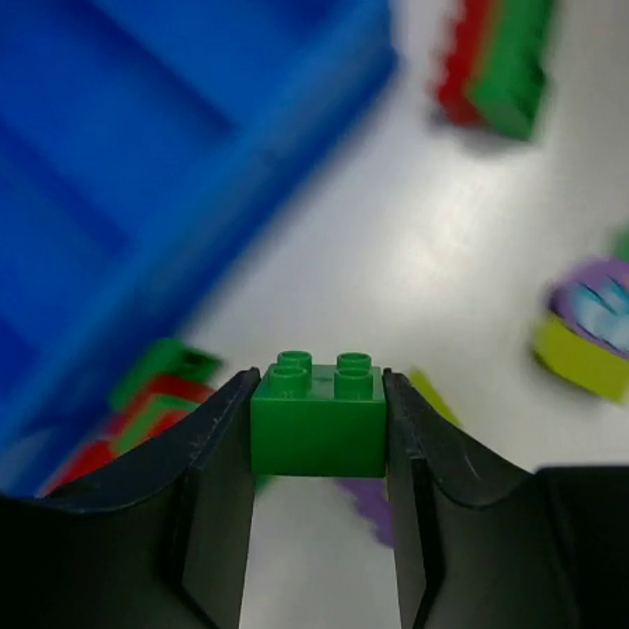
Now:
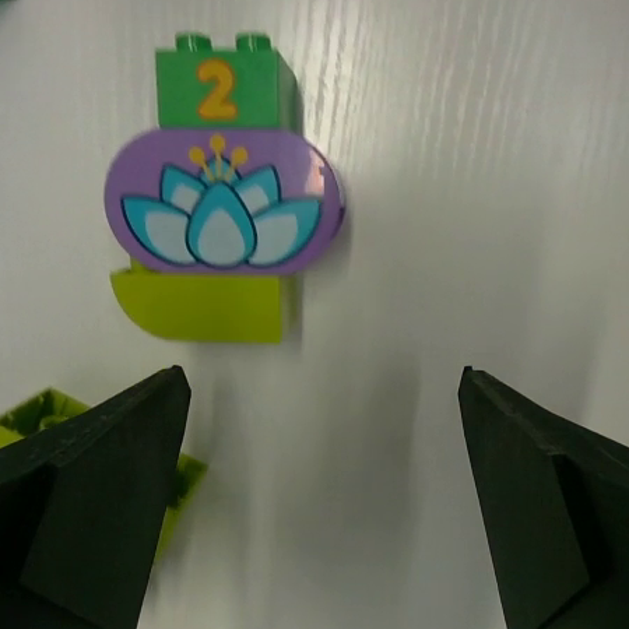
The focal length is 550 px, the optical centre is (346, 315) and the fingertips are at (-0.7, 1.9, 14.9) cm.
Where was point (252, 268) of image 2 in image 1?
out of view
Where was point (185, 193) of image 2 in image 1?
[614, 299]
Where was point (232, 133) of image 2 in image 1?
out of view
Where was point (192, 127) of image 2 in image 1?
out of view
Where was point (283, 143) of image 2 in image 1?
out of view
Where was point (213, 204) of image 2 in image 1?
[627, 312]
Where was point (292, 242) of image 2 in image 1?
out of view
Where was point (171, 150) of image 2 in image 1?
[618, 272]
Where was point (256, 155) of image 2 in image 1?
out of view
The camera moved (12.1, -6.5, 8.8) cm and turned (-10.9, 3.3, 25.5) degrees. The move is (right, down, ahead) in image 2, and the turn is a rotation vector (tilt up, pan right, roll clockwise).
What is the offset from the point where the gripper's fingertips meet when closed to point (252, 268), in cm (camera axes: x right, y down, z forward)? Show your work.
In image 1: out of view, so can't triangulate
Depth ≈ 14.7 cm
Right of the camera = (x − centre x) × depth ÷ focal length = (252 − 346) × 14.7 ÷ 550 = -2.5 cm
Down from the camera = (y − centre y) × depth ÷ focal length = (268 − 315) × 14.7 ÷ 550 = -1.3 cm
Offset = (right, down, depth) − fingertips = (-2.5, -1.3, 14.7) − (-0.7, 1.9, 14.9) = (-1.8, -3.2, -0.2) cm
Is that point where the fingertips would close? no
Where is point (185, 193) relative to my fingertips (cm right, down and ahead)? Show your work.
In image 1: (614, 299)
Lens distortion: small
With the camera's turn undone = (614, 299) rotated by (10.9, -3.3, -25.5) degrees = (531, 87)
Parallax in x = 531 − 185 = 346 px
Pixels from centre = 531 − 346 = 185 px
Depth = (focal length × move right − pixels from centre × move ahead) ÷ parallax = (550 × 12.1 − 185 × 8.8) ÷ 346 = (6655 − 1628) ÷ 346 = 5027 ÷ 346 = 14.5 cm
Right of the camera = (x − centre x) × depth ÷ focal length = (185 − 346) × 14.5 ÷ 550 = -4.2 cm
Down from the camera = (y − centre y) × depth ÷ focal length = (193 − 315) × 14.5 ÷ 550 = -3.2 cm
Offset = (right, down, depth) − fingertips = (-4.2, -3.2, 14.5) − (-0.7, 1.9, 14.9) = (-3.5, -5.1, -0.4) cm
Is that point where the fingertips would close? no
